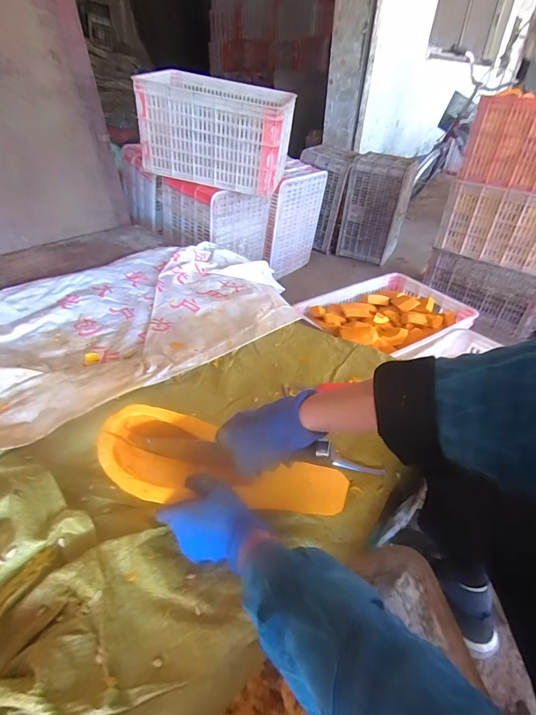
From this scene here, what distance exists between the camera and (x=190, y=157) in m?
1.306

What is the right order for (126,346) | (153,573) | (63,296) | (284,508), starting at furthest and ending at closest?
(63,296) → (126,346) → (284,508) → (153,573)

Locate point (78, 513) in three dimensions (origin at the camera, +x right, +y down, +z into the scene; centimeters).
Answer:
(-25.4, 20.9, 49.1)

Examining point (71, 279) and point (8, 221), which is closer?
point (71, 279)

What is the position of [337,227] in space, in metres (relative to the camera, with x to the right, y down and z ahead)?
(0.433, -0.807, 2.157)

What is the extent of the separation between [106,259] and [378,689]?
126.4 centimetres

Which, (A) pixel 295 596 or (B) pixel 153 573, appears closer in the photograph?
(A) pixel 295 596

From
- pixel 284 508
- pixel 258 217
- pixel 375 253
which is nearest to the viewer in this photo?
pixel 284 508

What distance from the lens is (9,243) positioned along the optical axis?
3.906 feet

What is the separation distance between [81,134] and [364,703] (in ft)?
5.310

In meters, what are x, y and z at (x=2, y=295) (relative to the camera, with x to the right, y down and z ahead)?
(-0.670, -0.160, 0.910)

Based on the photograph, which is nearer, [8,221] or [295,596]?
[295,596]

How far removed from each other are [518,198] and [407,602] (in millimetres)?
1460

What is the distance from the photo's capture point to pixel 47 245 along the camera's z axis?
1.254 meters

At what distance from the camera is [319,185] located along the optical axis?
5.680 ft

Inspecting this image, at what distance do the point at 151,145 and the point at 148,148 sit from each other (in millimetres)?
22

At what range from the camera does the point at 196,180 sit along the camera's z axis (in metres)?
1.359

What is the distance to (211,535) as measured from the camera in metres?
0.496

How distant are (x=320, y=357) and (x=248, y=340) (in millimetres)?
170

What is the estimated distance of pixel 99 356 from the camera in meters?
0.773

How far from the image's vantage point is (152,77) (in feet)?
4.069

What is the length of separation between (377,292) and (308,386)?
767 millimetres

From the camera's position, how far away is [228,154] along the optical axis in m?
1.279
